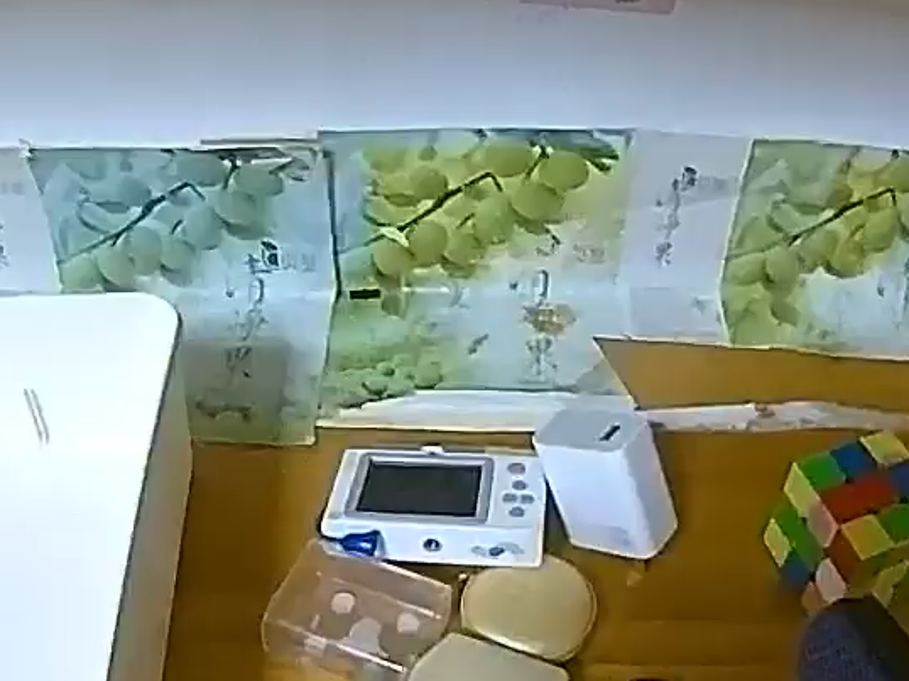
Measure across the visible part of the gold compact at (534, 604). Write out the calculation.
Actual size ≈ 5.7 cm
Edge pixels: (465, 581), (593, 624)
Size in the image = sqrt((593 - 465)^2 + (624 - 581)^2) = 135 px
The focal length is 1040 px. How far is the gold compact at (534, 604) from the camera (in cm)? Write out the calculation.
Depth = focal length * actual size / size in the image = 1040 * 5.7 / 135 = 43.9 cm
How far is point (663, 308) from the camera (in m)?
0.566
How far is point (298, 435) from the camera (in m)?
0.513
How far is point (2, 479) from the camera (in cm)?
49.3
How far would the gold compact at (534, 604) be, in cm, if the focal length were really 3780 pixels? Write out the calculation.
Depth = focal length * actual size / size in the image = 3780 * 5.7 / 135 = 159.6 cm
